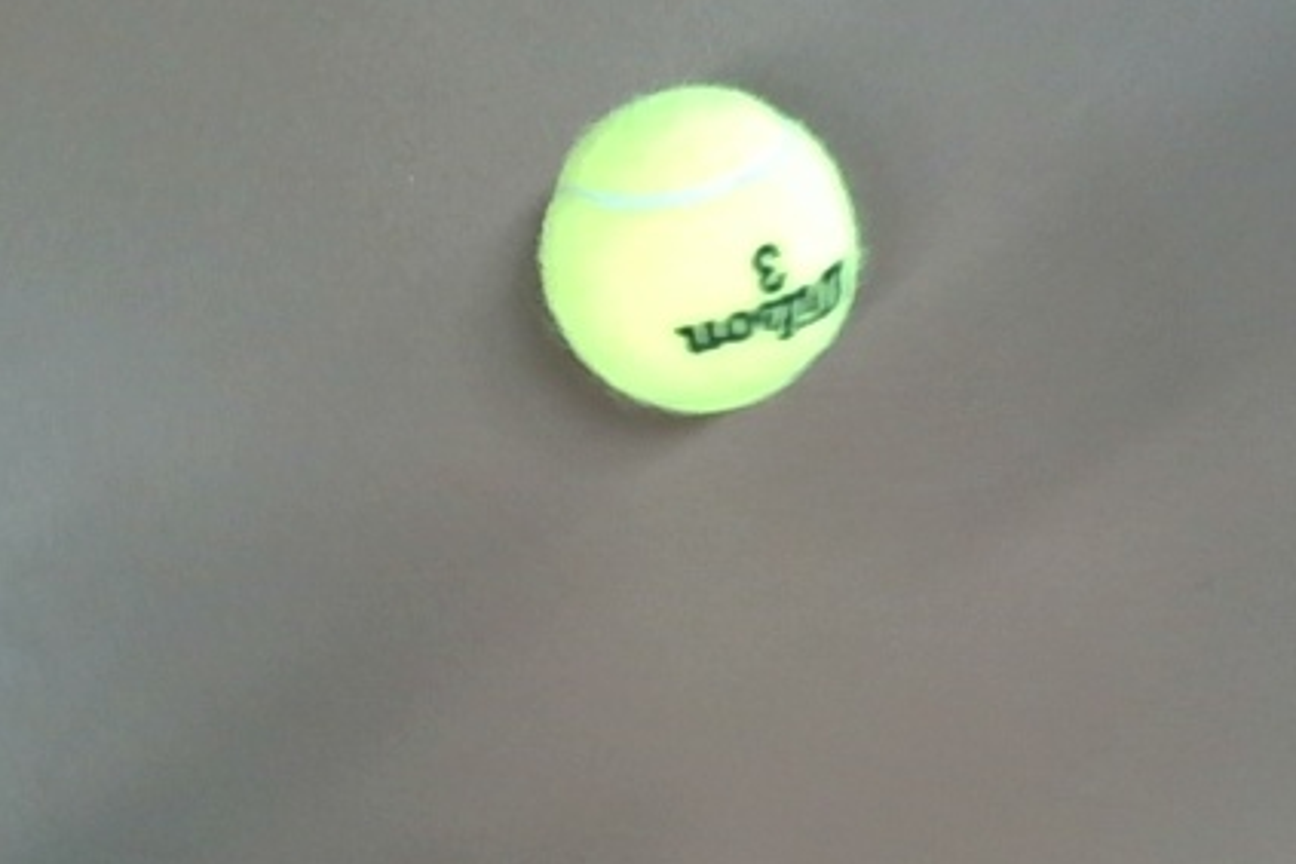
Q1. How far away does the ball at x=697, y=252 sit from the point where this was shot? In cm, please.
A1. 23.2

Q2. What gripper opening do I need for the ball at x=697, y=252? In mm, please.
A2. 66

